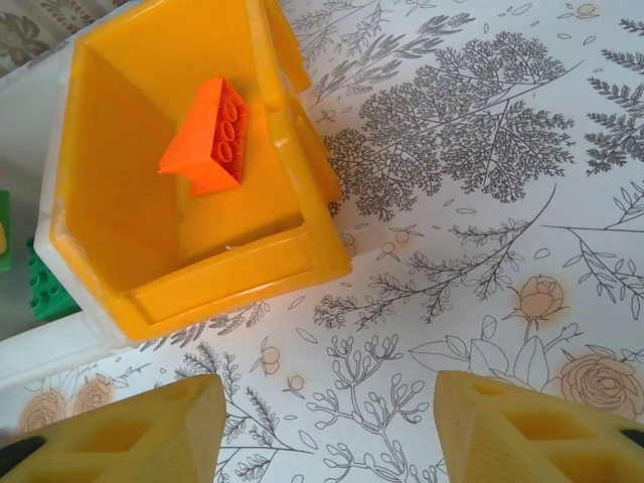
**Question:** Who's closer to the camera, point column 19, row 126 or point column 513, row 337?
a) point column 513, row 337
b) point column 19, row 126
**Answer:** a)

**Question:** I need the actual distance from point column 19, row 126 to point column 73, row 444, not the on-screen one.
a) 275 millimetres
b) 493 millimetres
**Answer:** a)

**Question:** What's the depth of the orange-yellow bin at column 211, row 287 in this frame?
a) 181 millimetres
b) 395 millimetres
c) 267 millimetres
**Answer:** a)

**Question:** how much deeper in the frame is point column 29, row 318 than point column 73, row 444
a) 136 millimetres
b) 192 millimetres
**Answer:** b)

**Question:** What distance is point column 598, row 235 from the camera at?
a) 99 millimetres
b) 168 millimetres
**Answer:** b)

